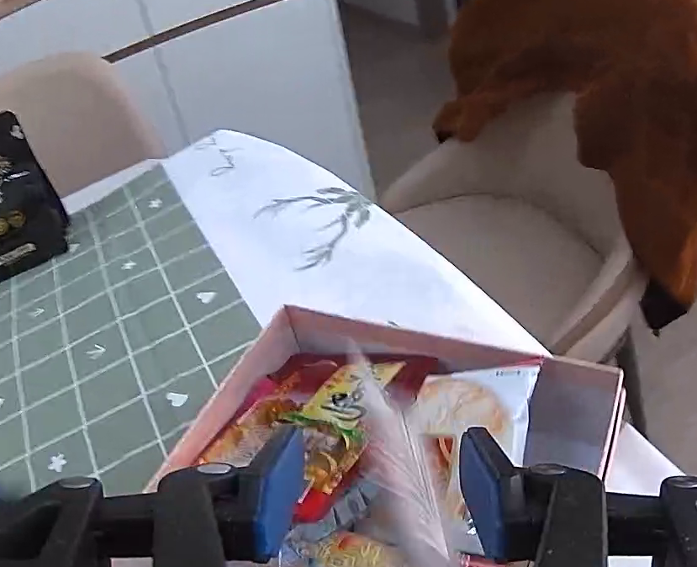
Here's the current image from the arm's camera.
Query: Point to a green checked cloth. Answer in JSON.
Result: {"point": [77, 348]}
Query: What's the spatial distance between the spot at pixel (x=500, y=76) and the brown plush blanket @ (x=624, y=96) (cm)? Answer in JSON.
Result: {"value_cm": 25.1}
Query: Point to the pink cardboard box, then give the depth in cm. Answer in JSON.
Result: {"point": [578, 420], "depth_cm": 29.6}
